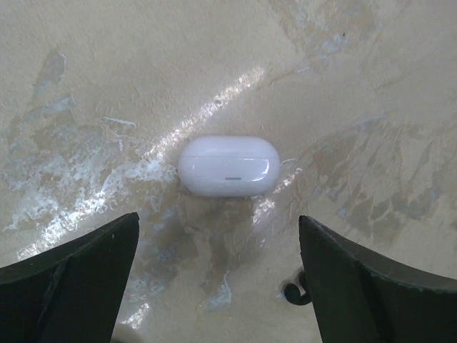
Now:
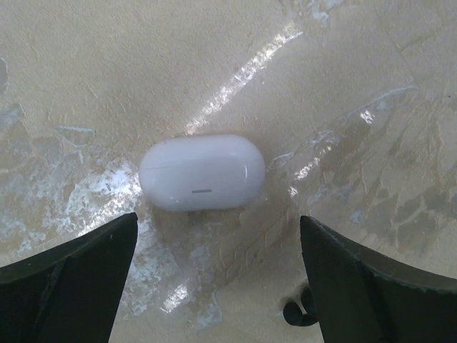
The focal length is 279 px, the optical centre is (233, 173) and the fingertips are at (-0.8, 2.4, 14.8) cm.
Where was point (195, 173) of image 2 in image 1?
[229, 163]
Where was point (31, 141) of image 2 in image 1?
[77, 128]
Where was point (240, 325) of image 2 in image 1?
[246, 305]
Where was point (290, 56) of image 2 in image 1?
[300, 84]
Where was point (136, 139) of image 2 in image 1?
[172, 135]
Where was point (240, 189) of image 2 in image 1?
[262, 180]
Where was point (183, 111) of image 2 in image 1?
[214, 116]
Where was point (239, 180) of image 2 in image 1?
[262, 172]
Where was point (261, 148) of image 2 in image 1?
[278, 151]
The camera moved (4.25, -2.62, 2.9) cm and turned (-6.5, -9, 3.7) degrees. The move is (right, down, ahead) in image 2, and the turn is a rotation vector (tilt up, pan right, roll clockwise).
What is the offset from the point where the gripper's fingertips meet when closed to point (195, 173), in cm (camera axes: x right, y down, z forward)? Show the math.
Same point in image 1: (229, 163)
Lens distortion: small
Without the rotation = (229, 163) rotated by (6.5, 9, -3.7) degrees = (272, 130)
Parallax in x = 272 - 195 = 77 px
Pixels from centre = 272 - 233 = 39 px
Depth = (focal length * move right - pixels from centre * move ahead) / parallax = (279 * 4.25 - 39 * 2.9) / 77 = (1185.75 - 113.1) / 77 = 1072.65 / 77 = 13.9 cm
Right of the camera = (x - centre x) * depth / focal length = (195 - 233) * 13.9 / 279 = -1.9 cm
Down from the camera = (y - centre y) * depth / focal length = (173 - 173) * 13.9 / 279 = 0.0 cm
Offset = (right, down, depth) - fingertips = (-1.9, 0.0, 13.9) - (-0.8, 2.4, 14.8) = (-1.1, -2.4, -0.9) cm
Would the fingertips close on that exact spot? no
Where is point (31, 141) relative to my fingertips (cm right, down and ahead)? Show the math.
Same point in image 1: (77, 128)
Lens distortion: small
Without the rotation = (77, 128) rotated by (6.5, 9, -3.7) degrees = (124, 108)
Parallax in x = 124 - 31 = 93 px
Pixels from centre = 124 - 233 = -109 px
Depth = (focal length * move right - pixels from centre * move ahead) / parallax = (279 * 4.25 - (-109) * 2.9) / 93 = (1185.75 - (-316.1)) / 93 = 1501.85 / 93 = 16.1 cm
Right of the camera = (x - centre x) * depth / focal length = (31 - 233) * 16.1 / 279 = -11.7 cm
Down from the camera = (y - centre y) * depth / focal length = (141 - 173) * 16.1 / 279 = -1.8 cm
Offset = (right, down, depth) - fingertips = (-11.7, -1.8, 16.1) - (-0.8, 2.4, 14.8) = (-10.9, -4.2, 1.3) cm
Would the fingertips close on that exact spot? no
